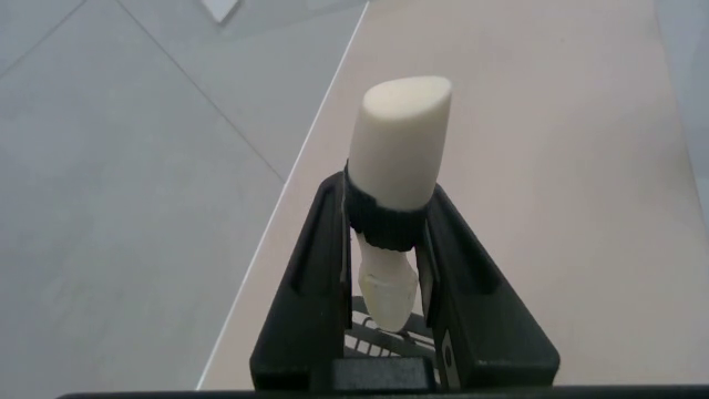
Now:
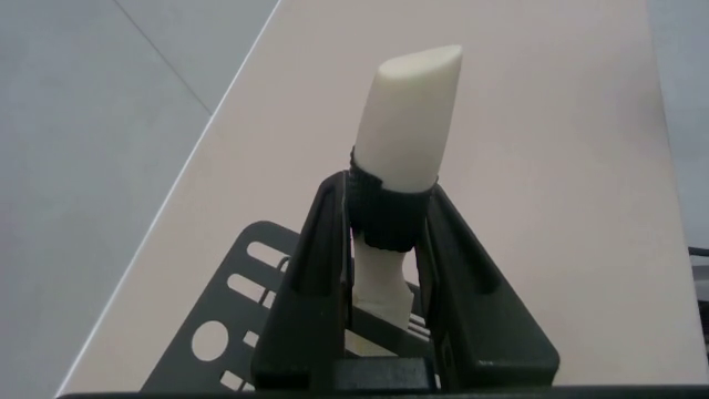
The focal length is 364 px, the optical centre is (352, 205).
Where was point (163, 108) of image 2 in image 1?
[248, 181]
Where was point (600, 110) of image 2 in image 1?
[628, 163]
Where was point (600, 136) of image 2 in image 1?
[629, 188]
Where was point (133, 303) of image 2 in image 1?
[231, 344]
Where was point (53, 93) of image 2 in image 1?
[178, 183]
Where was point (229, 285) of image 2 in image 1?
hidden
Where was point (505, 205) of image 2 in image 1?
[544, 254]
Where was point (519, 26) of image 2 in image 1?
[547, 87]
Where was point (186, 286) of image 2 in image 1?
hidden
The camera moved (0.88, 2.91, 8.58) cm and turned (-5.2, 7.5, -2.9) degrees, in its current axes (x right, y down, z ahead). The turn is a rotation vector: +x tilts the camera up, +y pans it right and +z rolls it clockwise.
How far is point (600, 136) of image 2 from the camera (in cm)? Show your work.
Match in image 1: (629, 188)
Lens distortion: small
With the camera's turn undone = (629, 188) rotated by (5.2, -7.5, 2.9) degrees = (563, 169)
Parallax in x = 563 - 600 = -37 px
Pixels from centre = 563 - 352 = 211 px
Depth = (focal length × move right - pixels from centre × move ahead) / parallax = (364 × 0.88 - 211 × 8.58) / (-37) = (320.32 - 1810.38) / (-37) = -1490.06 / (-37) = 40.3 cm
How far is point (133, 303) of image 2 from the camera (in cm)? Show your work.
Match in image 1: (231, 344)
Lens distortion: small
With the camera's turn undone = (231, 344) rotated by (5.2, -7.5, 2.9) degrees = (174, 306)
Parallax in x = 174 - 133 = 41 px
Pixels from centre = 174 - 352 = -178 px
Depth = (focal length × move right - pixels from centre × move ahead) / parallax = (364 × 0.88 - (-178) × 8.58) / 41 = (320.32 - (-1527.24)) / 41 = 1847.56 / 41 = 45.1 cm
